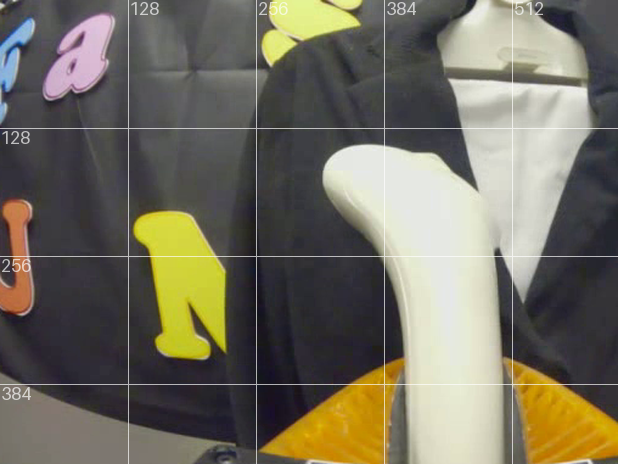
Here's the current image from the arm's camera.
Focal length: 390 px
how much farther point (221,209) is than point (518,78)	41.2 centimeters
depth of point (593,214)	21.6 centimeters
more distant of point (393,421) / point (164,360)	Point (164,360)
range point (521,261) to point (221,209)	52.7 centimeters
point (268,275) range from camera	30.2 centimeters
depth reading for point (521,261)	24.5 centimeters
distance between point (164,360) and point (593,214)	77.5 centimeters
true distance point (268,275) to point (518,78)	26.9 centimeters
